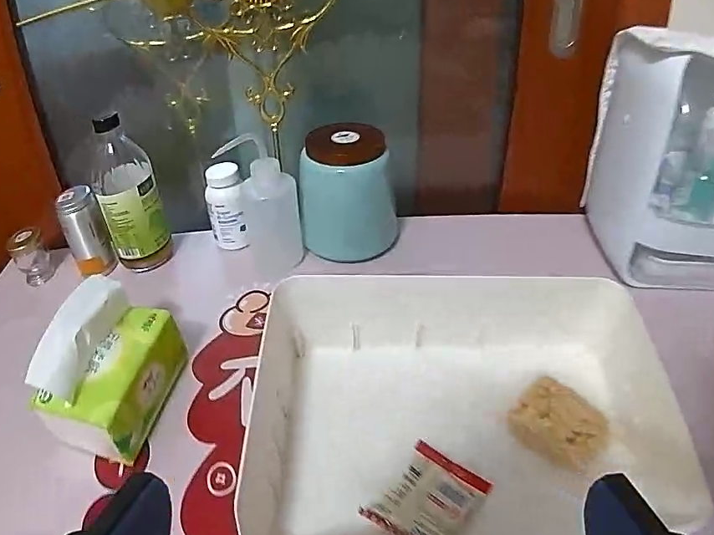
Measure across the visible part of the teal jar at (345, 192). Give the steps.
Actual span ~ 9.7 cm
Edges: (301, 196), (391, 189)
Apparent span = sqrt((391 - 301)**2 + (196 - 189)**2) = 90 px
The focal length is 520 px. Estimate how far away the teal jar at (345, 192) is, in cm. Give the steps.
Distance = focal length * actual span / apparent span = 520 * 9.7 / 90 = 56.0 cm
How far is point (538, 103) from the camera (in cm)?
57.3
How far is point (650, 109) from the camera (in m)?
0.417
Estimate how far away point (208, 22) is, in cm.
47.9
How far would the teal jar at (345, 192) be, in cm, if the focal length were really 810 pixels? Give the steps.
Distance = focal length * actual span / apparent span = 810 * 9.7 / 90 = 87.3 cm
